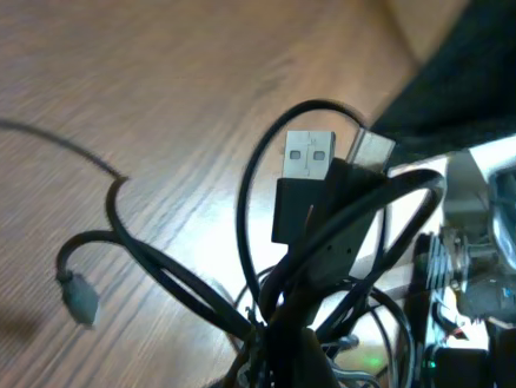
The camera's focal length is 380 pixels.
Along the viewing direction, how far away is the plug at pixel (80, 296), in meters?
0.207
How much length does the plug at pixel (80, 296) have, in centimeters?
2.8
